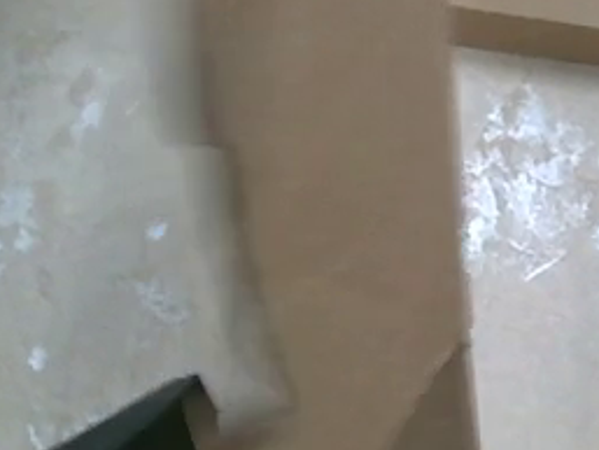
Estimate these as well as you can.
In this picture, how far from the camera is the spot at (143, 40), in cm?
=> 44.1 cm.
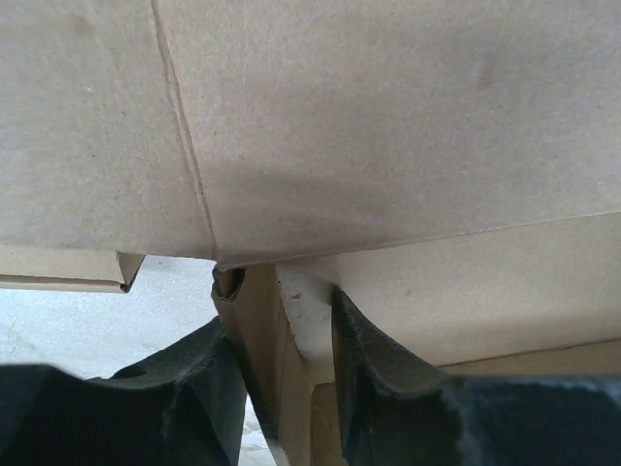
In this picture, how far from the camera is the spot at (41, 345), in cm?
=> 20.1 cm.
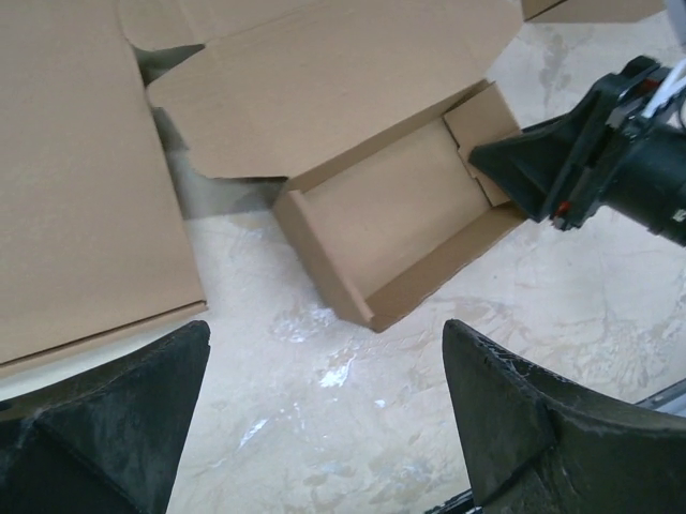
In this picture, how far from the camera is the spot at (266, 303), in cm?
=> 28.6 cm.
